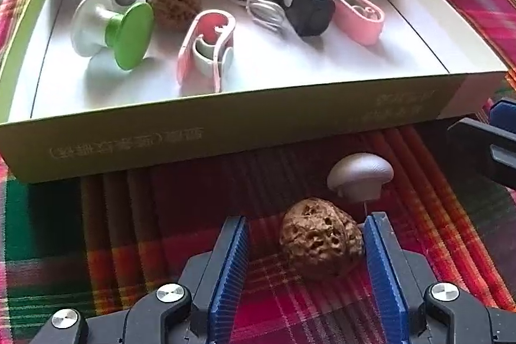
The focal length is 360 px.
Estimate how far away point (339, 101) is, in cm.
14.1
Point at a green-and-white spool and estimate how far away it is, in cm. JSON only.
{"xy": [115, 26], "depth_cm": 14.4}
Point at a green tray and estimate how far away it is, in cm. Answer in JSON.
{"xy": [211, 136], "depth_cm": 13.2}
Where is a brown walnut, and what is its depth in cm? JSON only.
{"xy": [319, 246], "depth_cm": 11.3}
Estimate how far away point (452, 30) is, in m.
0.21
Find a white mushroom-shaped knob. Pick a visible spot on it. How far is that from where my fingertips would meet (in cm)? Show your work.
Where the fingertips would meet: pixel (302, 221), depth ≈ 13.1 cm
White mushroom-shaped knob: pixel (360, 175), depth ≈ 13.1 cm
Ahead = object depth − fingertip depth = 13.1 − 13.1 = 0.0 cm
Right of the fingertips ≈ 2.1 cm
Down from the fingertips ≈ -1.7 cm
Total distance = √(ahead² + right² + down²) = √(0.0² + 2.1² + (-1.7)²) = 2.7 cm
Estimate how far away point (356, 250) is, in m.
0.12
